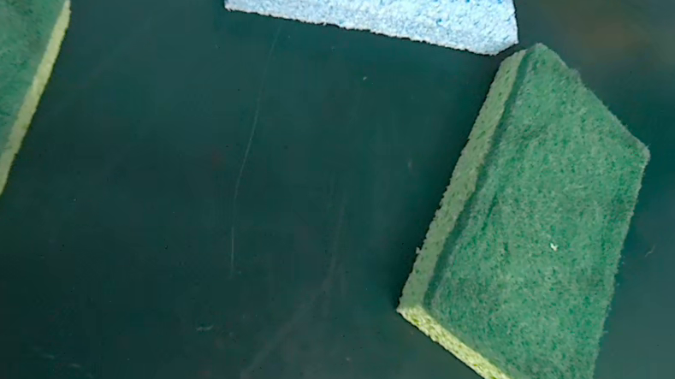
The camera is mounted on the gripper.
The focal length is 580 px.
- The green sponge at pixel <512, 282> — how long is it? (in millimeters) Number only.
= 109
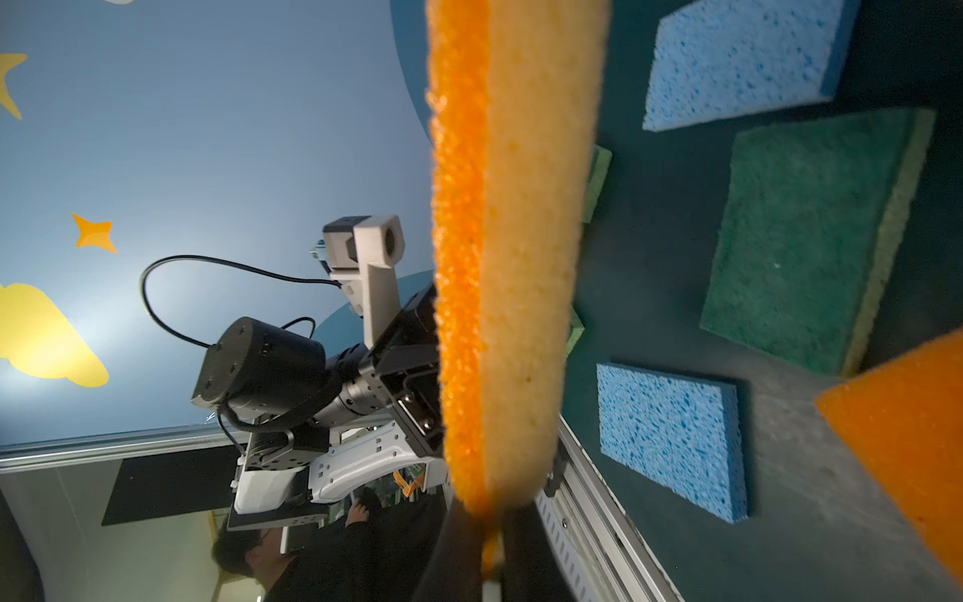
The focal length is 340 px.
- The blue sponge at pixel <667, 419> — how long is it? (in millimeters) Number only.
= 113
